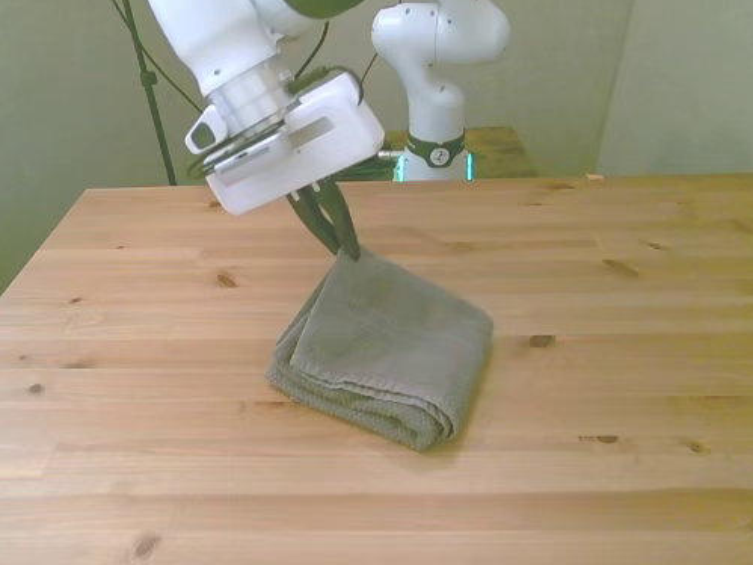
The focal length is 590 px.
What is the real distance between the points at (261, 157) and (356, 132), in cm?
11.4
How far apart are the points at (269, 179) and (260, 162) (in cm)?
2.0
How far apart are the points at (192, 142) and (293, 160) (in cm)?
11.0
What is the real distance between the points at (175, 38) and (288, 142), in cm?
14.3
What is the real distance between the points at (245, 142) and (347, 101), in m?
0.123
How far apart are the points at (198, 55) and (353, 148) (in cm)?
17.0
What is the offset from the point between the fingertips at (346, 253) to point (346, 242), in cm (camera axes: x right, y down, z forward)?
0.0, -1.2, -1.7
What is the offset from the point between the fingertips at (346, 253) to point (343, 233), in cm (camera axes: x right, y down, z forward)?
-0.3, -2.2, -2.1
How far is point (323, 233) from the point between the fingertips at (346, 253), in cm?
3.7
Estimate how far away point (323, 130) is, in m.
0.574
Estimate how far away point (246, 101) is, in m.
0.561
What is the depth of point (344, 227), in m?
0.643
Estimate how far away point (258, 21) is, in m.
0.577
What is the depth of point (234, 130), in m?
0.581
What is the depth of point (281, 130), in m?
0.590
